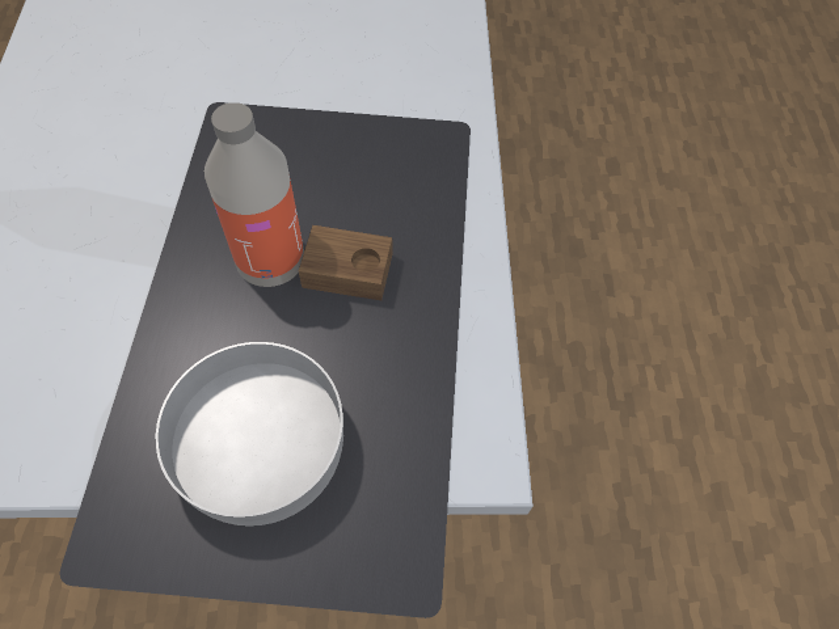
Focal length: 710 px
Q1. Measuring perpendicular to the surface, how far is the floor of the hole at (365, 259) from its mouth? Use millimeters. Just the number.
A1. 10

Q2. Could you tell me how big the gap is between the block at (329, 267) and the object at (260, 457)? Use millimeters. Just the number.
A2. 81

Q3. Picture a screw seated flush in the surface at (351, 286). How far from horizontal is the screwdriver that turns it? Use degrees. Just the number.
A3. 1

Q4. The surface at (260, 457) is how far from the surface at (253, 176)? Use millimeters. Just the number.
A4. 226

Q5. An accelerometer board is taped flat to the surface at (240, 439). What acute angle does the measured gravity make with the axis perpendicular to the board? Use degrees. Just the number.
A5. 0

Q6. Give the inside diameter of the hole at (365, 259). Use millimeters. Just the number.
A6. 26

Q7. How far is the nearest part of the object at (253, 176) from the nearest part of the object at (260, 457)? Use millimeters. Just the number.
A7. 80

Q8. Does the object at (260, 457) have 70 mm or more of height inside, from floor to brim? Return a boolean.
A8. false

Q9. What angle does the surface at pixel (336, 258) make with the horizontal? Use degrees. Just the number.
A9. 0

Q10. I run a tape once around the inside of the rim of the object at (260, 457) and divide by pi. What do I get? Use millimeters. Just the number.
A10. 141

